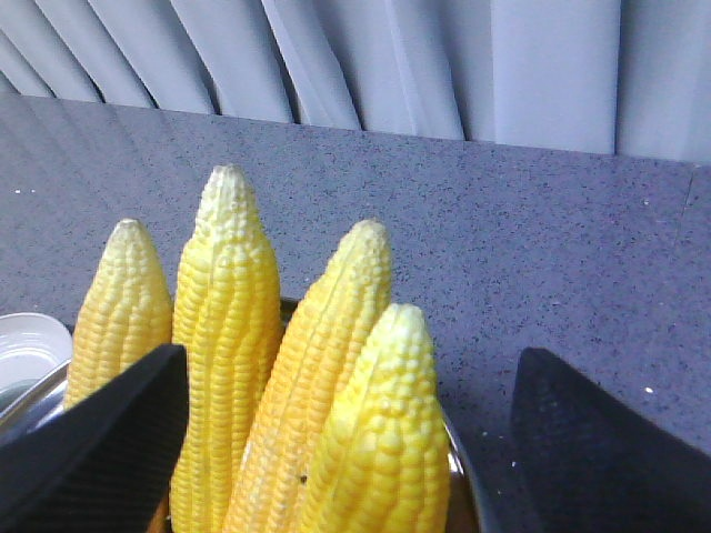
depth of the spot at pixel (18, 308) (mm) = 545
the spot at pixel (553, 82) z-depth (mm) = 441
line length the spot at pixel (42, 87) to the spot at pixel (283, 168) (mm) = 571
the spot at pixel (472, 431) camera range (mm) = 339
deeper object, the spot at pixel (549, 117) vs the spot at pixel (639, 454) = spot at pixel (549, 117)
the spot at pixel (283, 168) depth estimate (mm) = 590
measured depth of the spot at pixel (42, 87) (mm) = 912
